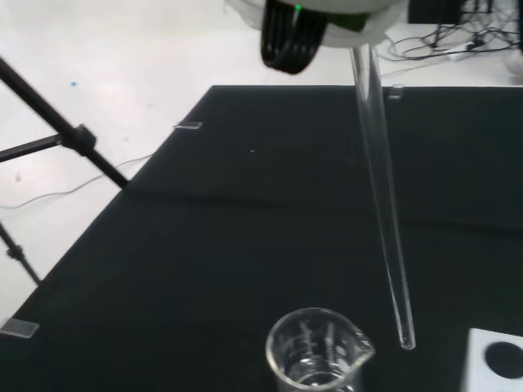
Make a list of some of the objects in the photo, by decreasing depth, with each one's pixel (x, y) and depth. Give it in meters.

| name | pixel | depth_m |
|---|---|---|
| black tripod | [79, 139] | 0.699 |
| glass beaker | [315, 349] | 0.408 |

